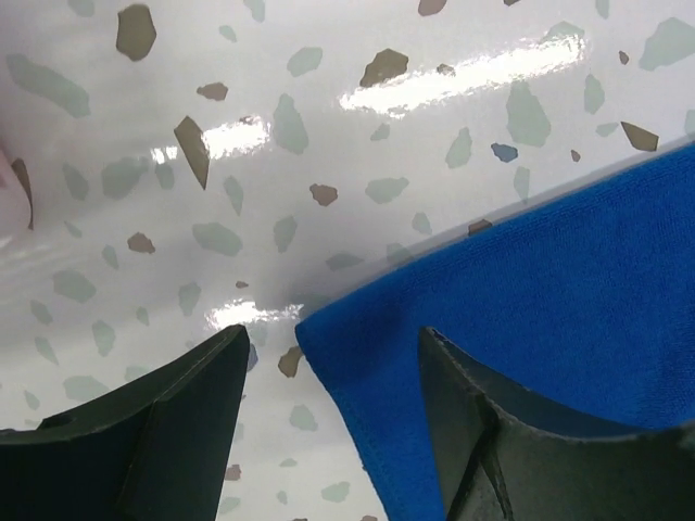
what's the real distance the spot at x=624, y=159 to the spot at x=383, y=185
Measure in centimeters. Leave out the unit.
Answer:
9.7
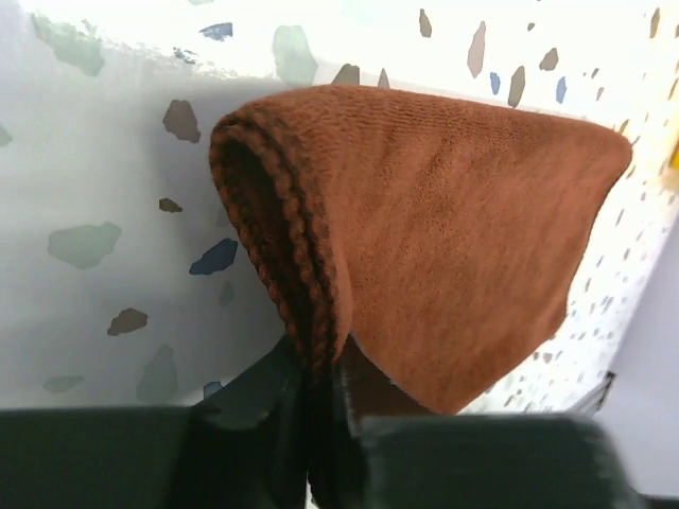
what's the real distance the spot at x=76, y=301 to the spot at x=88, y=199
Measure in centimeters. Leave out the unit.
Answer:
2.6
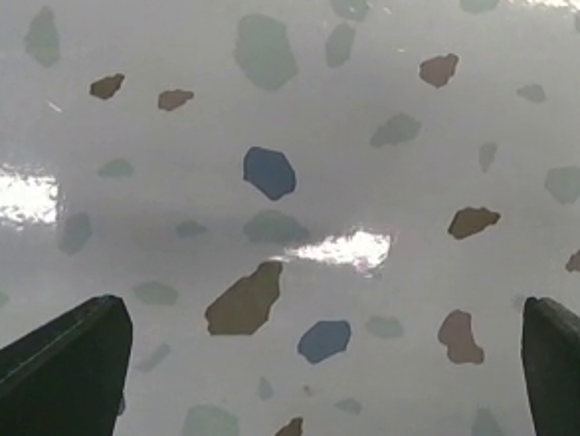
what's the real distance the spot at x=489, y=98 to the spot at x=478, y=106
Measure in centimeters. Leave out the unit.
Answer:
0.4
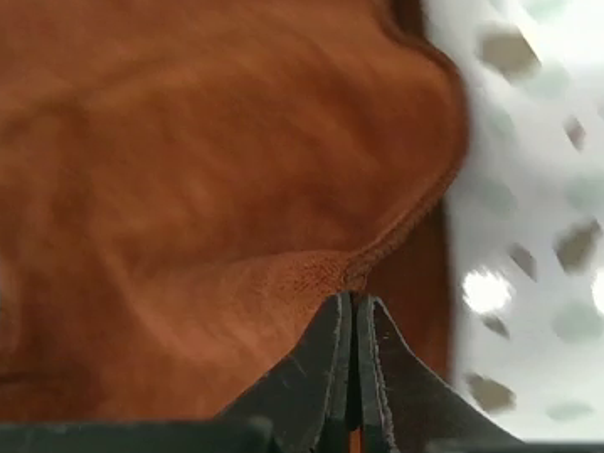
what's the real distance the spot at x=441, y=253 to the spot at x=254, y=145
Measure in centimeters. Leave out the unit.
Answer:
8.6
